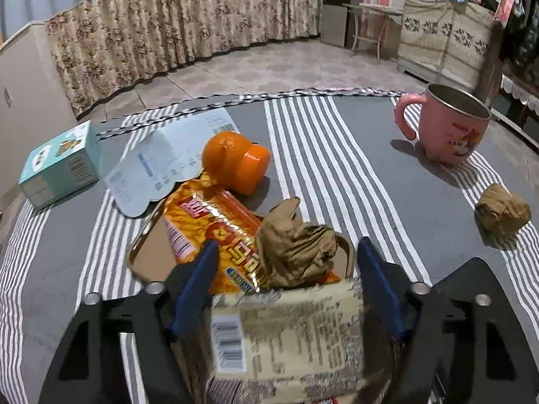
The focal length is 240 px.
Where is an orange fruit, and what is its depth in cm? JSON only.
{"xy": [235, 160], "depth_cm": 16.3}
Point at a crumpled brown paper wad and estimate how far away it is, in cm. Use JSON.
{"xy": [298, 248], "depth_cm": 10.7}
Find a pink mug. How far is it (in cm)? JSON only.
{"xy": [450, 126], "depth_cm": 17.7}
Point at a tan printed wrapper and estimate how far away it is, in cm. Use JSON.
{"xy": [287, 344], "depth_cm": 9.3}
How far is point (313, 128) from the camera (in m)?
0.253
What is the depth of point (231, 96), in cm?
30.3
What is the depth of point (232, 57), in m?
2.006
